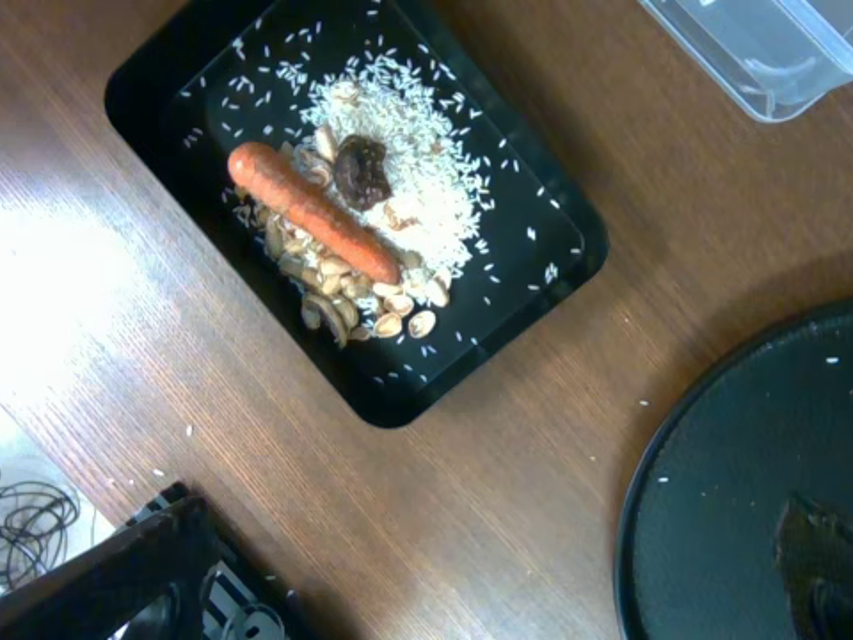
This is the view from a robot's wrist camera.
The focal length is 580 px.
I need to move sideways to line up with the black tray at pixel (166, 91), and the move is 8 in left.
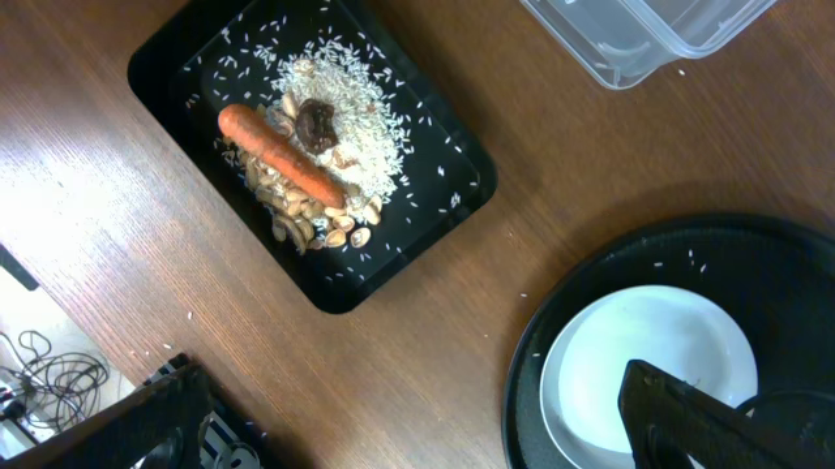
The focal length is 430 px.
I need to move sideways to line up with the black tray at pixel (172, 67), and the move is 8 in left.
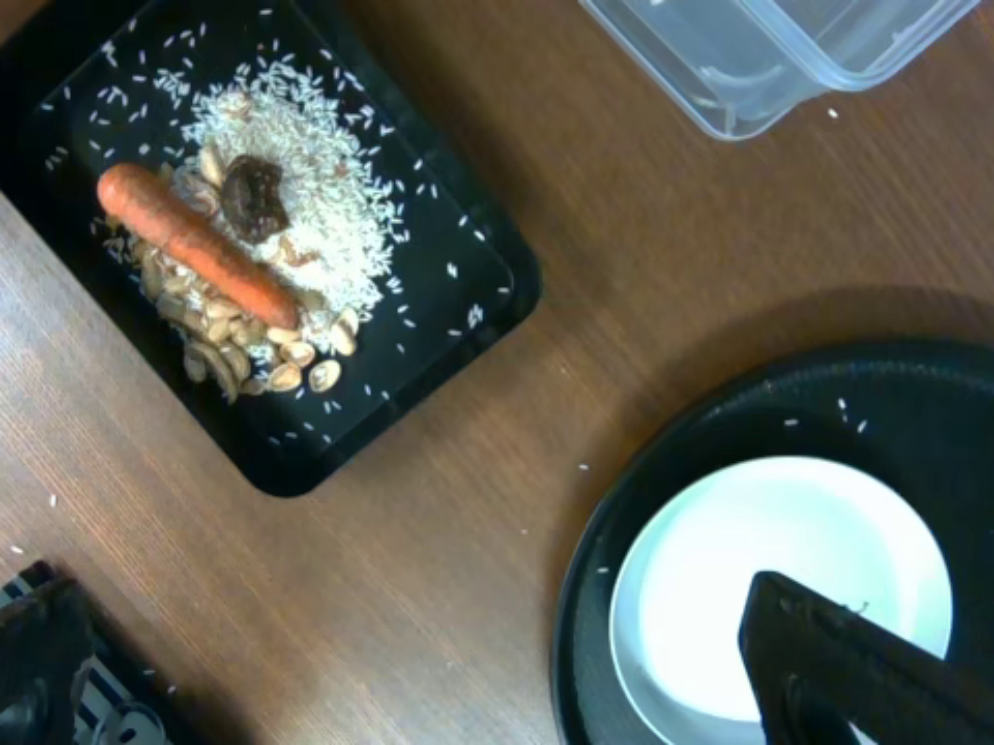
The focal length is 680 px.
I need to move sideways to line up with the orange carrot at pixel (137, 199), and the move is 6 in left.
